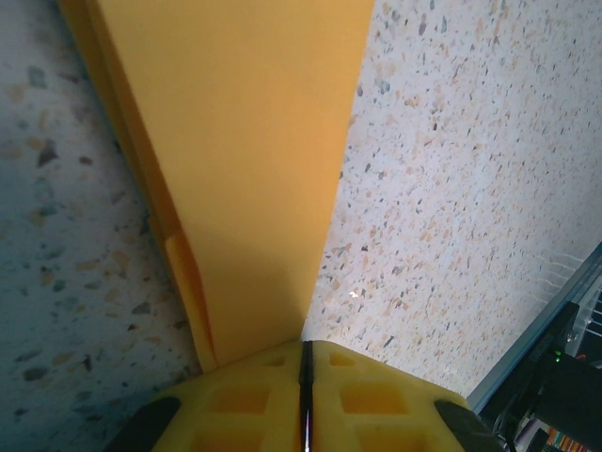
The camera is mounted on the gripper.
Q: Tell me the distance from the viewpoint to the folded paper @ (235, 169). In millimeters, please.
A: 63 mm
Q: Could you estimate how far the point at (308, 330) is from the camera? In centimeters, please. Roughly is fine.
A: 9 cm
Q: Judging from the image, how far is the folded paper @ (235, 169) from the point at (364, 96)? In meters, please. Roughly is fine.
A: 0.04 m
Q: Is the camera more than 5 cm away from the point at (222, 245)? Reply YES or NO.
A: YES
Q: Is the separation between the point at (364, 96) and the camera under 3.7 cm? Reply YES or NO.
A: NO
